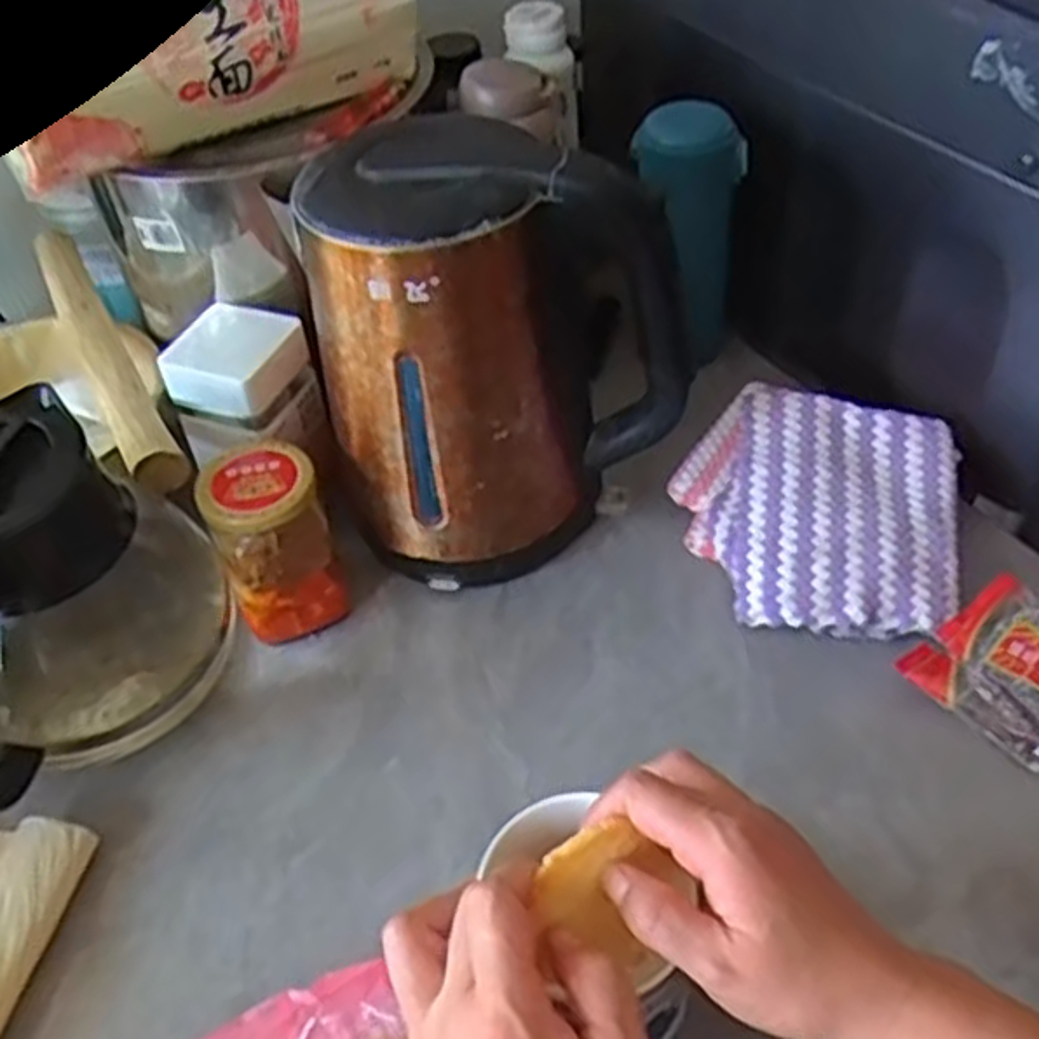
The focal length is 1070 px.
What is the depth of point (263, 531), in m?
0.585
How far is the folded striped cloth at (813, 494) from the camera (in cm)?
63.2
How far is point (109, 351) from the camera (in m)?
0.666
